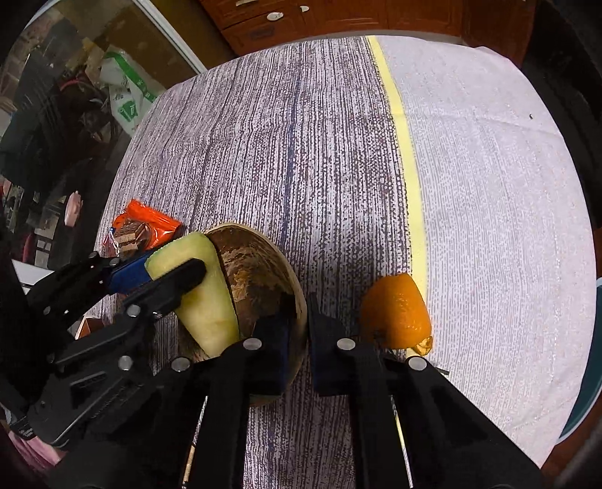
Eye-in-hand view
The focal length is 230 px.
- farther from lens, the spot at x=371, y=307 or the spot at x=227, y=146: The spot at x=227, y=146.
- farthest of the spot at x=417, y=111 and the spot at x=461, y=253: The spot at x=417, y=111.
- straight-line distance the spot at x=417, y=111 to the spot at x=342, y=225: 12 cm.
- est. distance the spot at x=227, y=146 to the spot at x=155, y=368: 22 cm.
